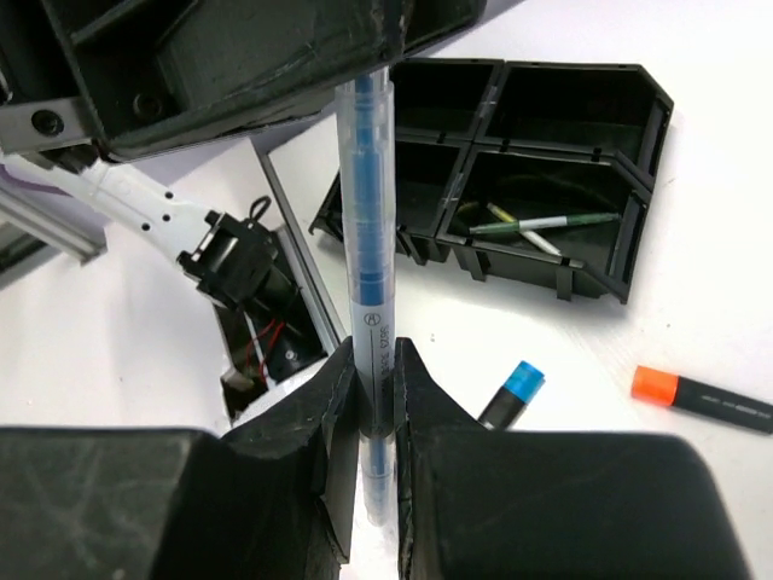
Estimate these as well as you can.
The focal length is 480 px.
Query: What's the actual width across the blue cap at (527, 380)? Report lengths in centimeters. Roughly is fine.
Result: 3 cm
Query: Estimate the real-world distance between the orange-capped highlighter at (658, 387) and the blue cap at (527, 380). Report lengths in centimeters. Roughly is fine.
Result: 11 cm
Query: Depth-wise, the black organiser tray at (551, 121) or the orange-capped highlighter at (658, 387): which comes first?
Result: the orange-capped highlighter
